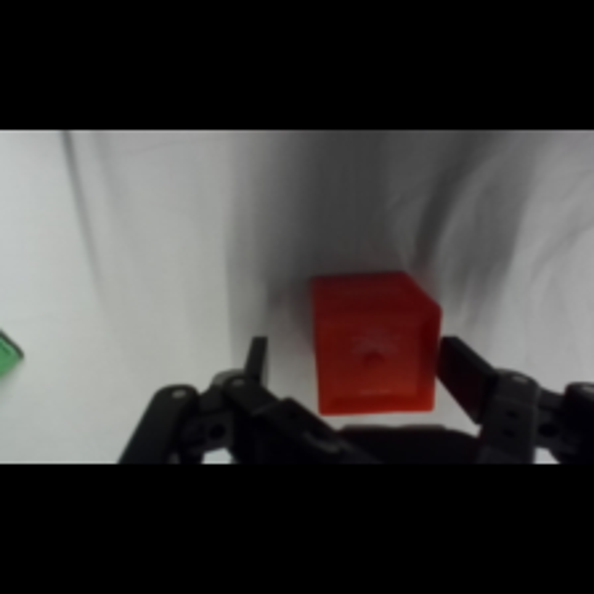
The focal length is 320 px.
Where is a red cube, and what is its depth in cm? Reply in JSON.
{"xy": [375, 343], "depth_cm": 14.8}
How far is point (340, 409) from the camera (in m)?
0.160
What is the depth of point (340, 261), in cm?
18.1
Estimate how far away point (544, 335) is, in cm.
19.4
